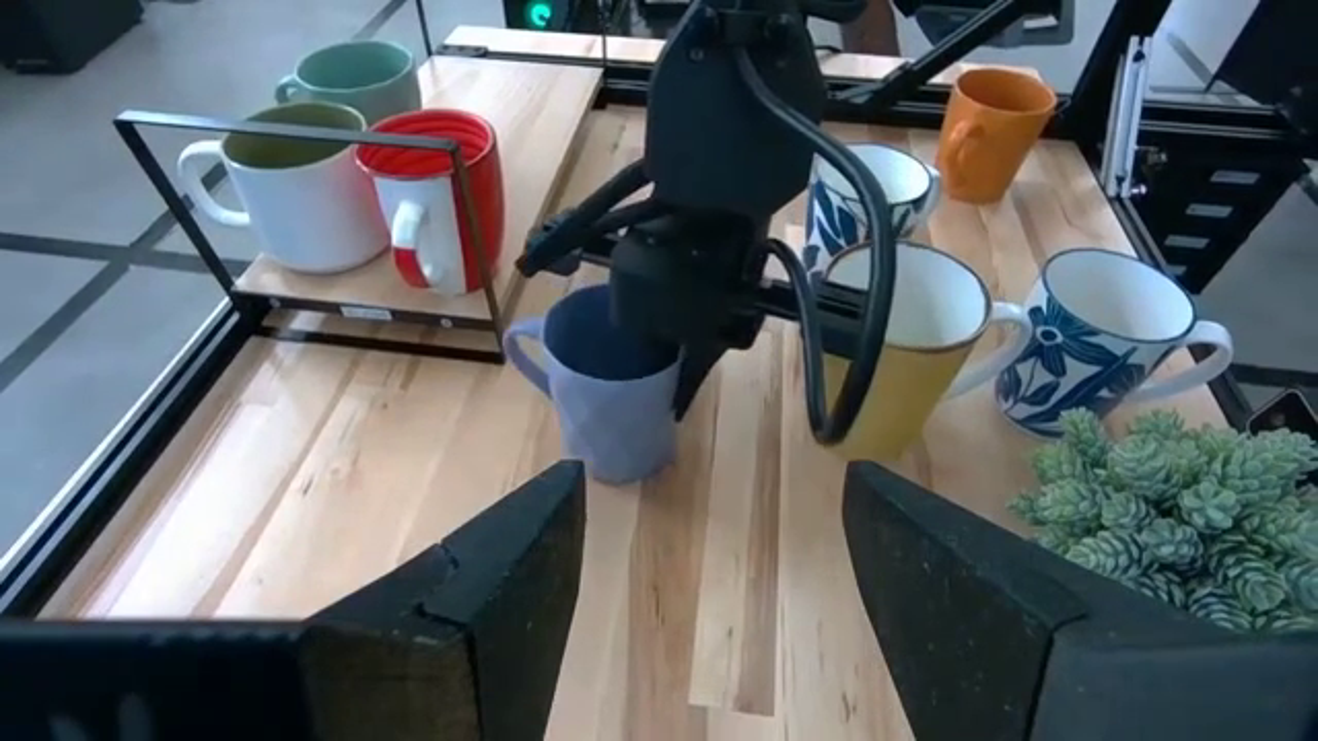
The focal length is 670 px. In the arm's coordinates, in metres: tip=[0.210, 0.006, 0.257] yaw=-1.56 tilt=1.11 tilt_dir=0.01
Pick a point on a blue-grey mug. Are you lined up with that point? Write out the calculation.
Blue-grey mug: pixel (614, 392)
Spot straight below the gripper: below the picture
Error right in the picture ~ -0.036 m
Error up in the picture ~ 0.175 m
Picture right, in the arm's axes = (cos(yaw), sin(yaw)) = (cos(-1.56), sin(-1.56)) = (0.011, -1.000)
Picture up, in the arm's axes = (-sin(yaw), cos(yaw)) = (1.000, 0.011)
Move = error right * picture right + error up * picture up = -0.036 * (0.011, -1.000) + 0.175 * (1.000, 0.011) = (0.175, 0.038) m
Target = tip + move = (0.210, 0.006) + (0.175, 0.038) = (0.385, 0.044) m
Length of the move = sqrt(0.175**2 + 0.038**2) = 0.179 m
Lined up (within 0.02 m)? 0.179 >= 0.02, so no
